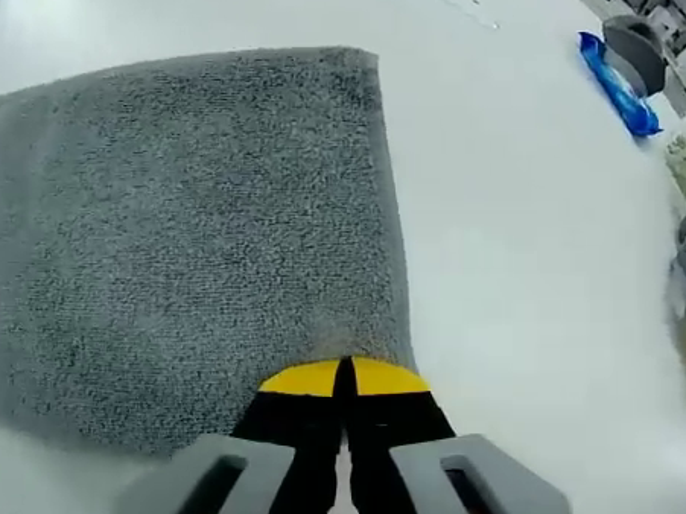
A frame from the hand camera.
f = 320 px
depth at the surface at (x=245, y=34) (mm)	158
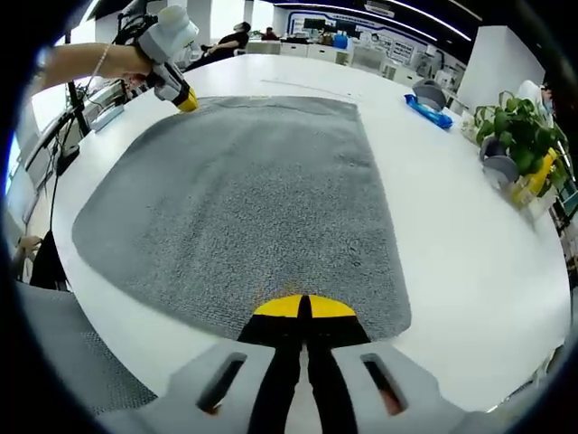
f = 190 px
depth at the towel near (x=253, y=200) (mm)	161
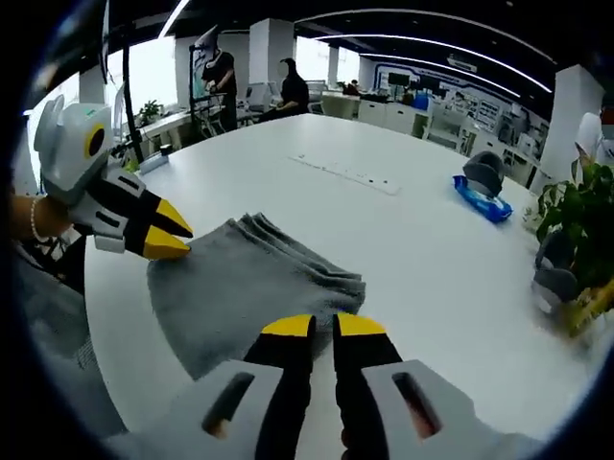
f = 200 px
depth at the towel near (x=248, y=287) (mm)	183
